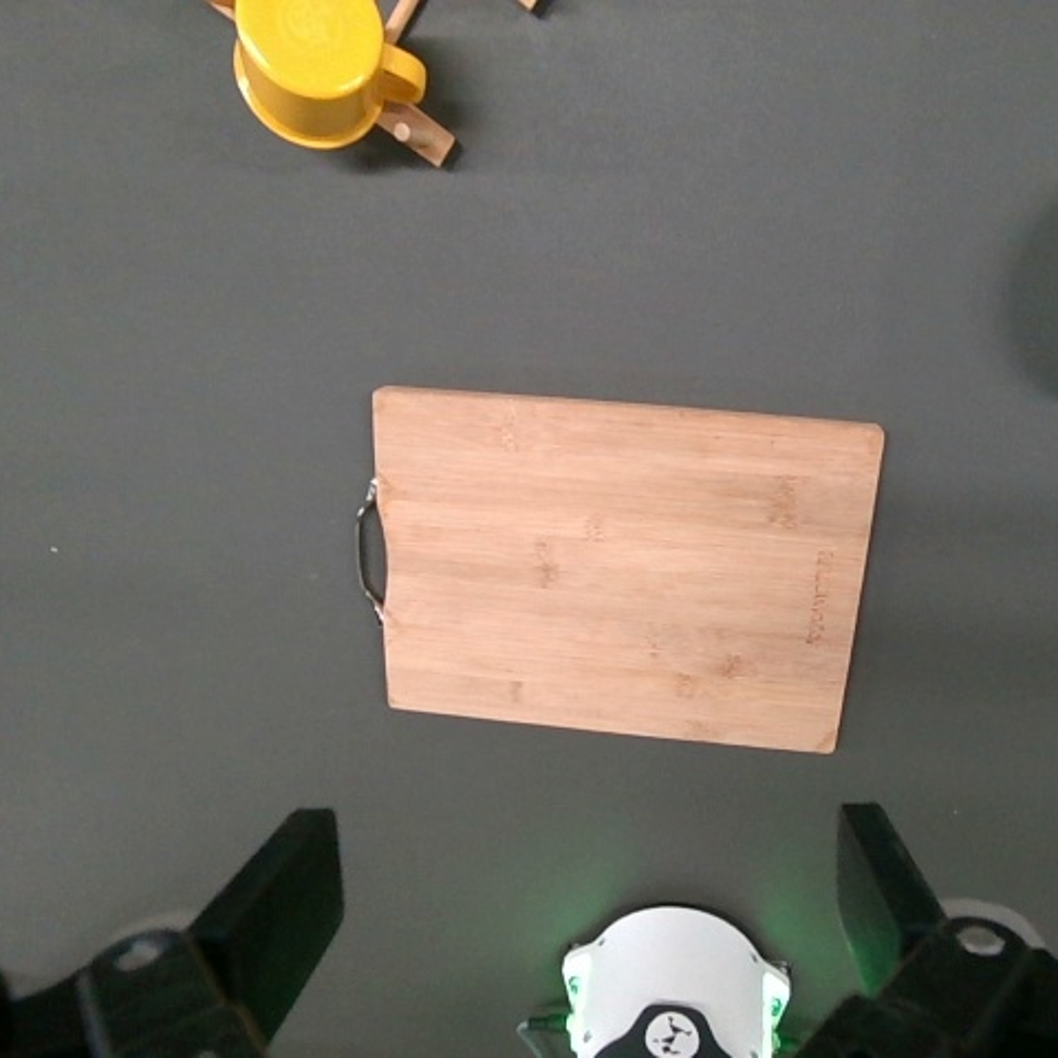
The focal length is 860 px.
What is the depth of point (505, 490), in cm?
56.8
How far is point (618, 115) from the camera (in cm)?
49.8
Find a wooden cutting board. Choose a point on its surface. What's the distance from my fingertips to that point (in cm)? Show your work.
Where the fingertips would meet: at (592, 861), depth ≈ 16.4 cm
Wooden cutting board: at (607, 567), depth ≈ 57.9 cm
Ahead = object depth − fingertip depth = 57.9 − 16.4 = 41.5 cm
Right of the fingertips ≈ -1.6 cm
Down from the fingertips ≈ -4.2 cm
Distance = √(ahead² + right² + down²) = √(41.5² + (-1.6)² + (-4.2)²) = 41.7 cm
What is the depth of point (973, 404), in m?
0.535
